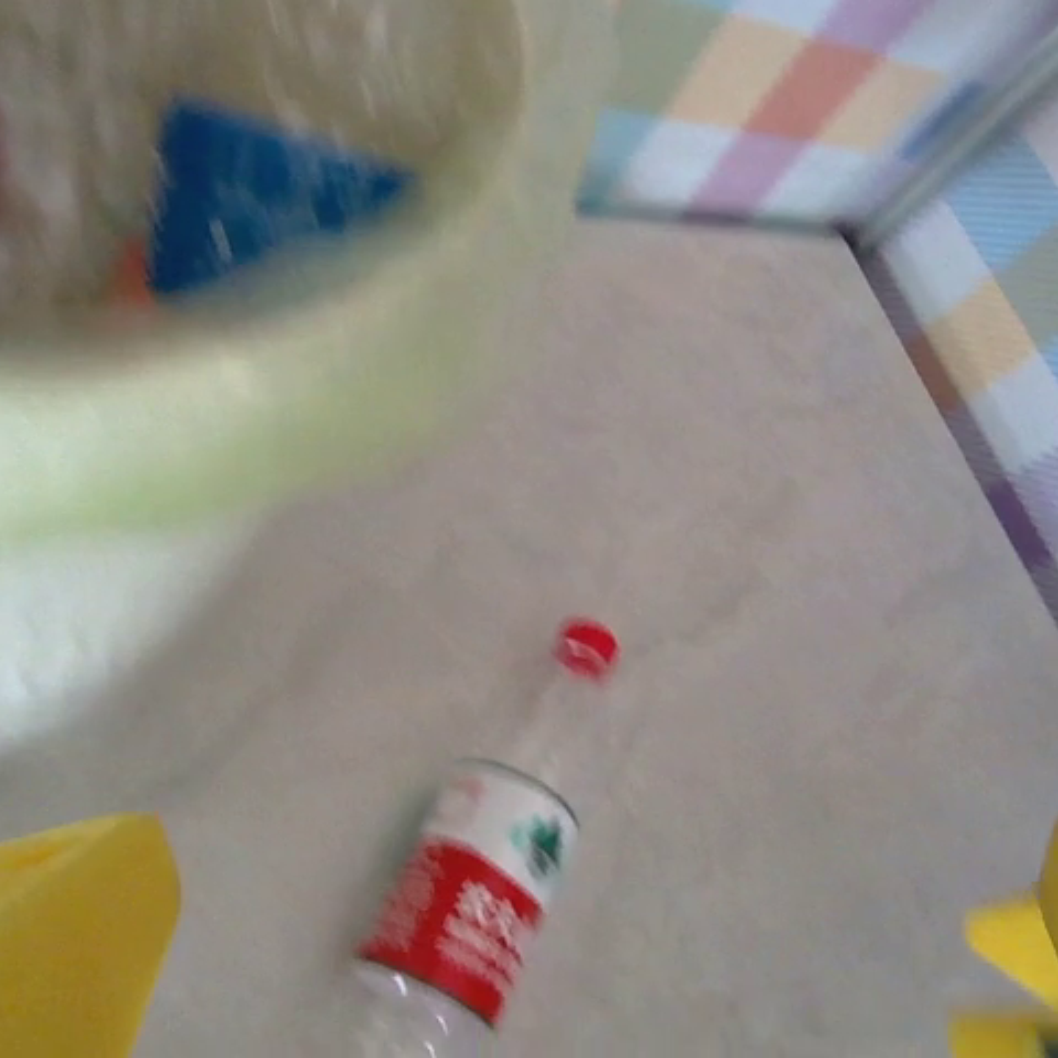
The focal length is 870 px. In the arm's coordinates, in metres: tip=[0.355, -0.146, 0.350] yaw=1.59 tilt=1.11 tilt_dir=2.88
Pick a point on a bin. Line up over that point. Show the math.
Bin: at (195, 417)
Going straight down, the gripper lands at: (199, 1031)
Offset right in the picture: about -0.053 m
Offset up in the picture: about 0.068 m
Picture right, in the arm's axes = (cos(yaw), sin(yaw)) = (cos(1.59), sin(1.59)) = (-0.019, 1.000)
Picture up, in the arm's axes = (-sin(yaw), cos(yaw)) = (-1.000, -0.019)
Move = offset right * picture right + offset up * picture up = -0.053 * (-0.019, 1.000) + 0.068 * (-1.000, -0.019) = (-0.067, -0.054) m
Goal = tip + move = (0.355, -0.146) + (-0.067, -0.054) = (0.288, -0.200) m
Distance to move = sqrt((-0.067)^2 + (-0.054)^2) = 0.086 m
Lined up before the move (within 0.02 m)? 0.086 >= 0.02, so no
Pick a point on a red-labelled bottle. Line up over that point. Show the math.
Red-labelled bottle: at (486, 882)
Going straight down, the gripper lands at: (199, 1031)
Offset right in the picture: about 0.089 m
Offset up in the picture: about 0.051 m
Picture right, in the arm's axes = (cos(yaw), sin(yaw)) = (cos(1.59), sin(1.59)) = (-0.019, 1.000)
Picture up, in the arm's axes = (-sin(yaw), cos(yaw)) = (-1.000, -0.019)
Move = offset right * picture right + offset up * picture up = 0.089 * (-0.019, 1.000) + 0.051 * (-1.000, -0.019) = (-0.053, 0.088) m
Goal = tip + move = (0.355, -0.146) + (-0.053, 0.088) = (0.302, -0.058) m
Distance to move = sqrt((-0.053)^2 + 0.088^2) = 0.103 m
Lined up before the move (within 0.02 m)? 0.103 >= 0.02, so no
